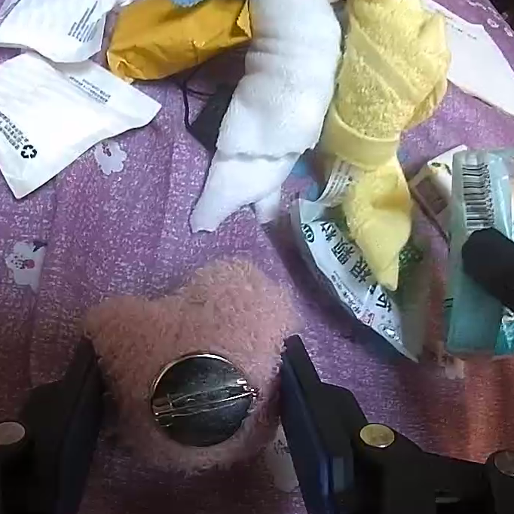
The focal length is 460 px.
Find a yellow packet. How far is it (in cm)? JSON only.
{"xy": [175, 36], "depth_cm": 19.3}
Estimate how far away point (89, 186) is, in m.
0.18
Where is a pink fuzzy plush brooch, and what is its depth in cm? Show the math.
Location: (197, 307)
Endpoints: (114, 402), (283, 341)
Size in pixels = √((283 − 114)² + (402 − 341)²) = 180 px
Real size ≈ 4.4 cm
Depth = focal length × real size / size in pixels = 460 × 4.4 / 180 = 11.2 cm
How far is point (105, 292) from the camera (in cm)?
15.5
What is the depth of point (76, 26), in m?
0.21
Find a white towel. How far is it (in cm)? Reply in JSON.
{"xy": [280, 89], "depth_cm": 17.7}
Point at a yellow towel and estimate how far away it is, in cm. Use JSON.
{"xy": [386, 36], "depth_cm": 16.2}
